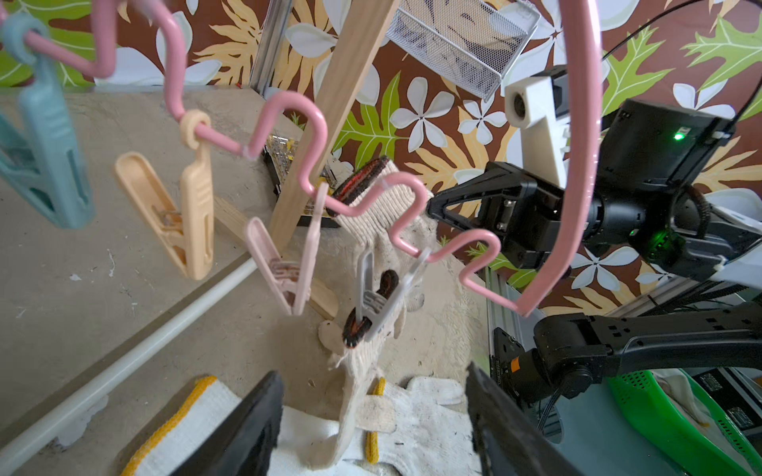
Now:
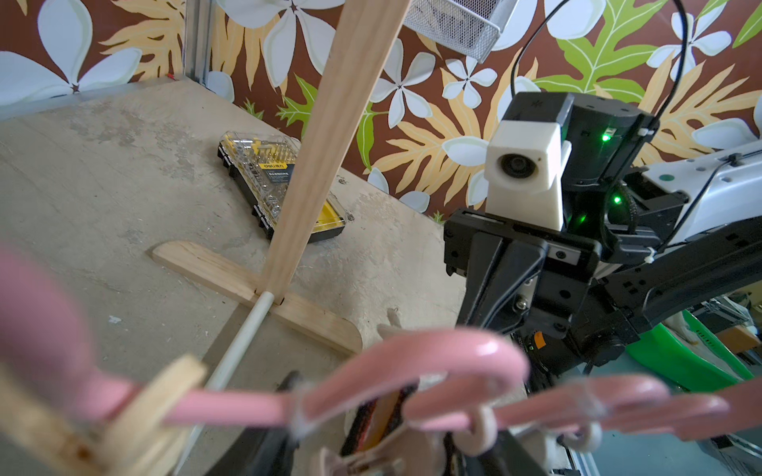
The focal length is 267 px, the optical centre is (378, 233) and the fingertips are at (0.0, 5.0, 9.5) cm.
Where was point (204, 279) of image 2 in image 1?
[223, 225]
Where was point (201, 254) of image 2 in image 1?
[227, 208]
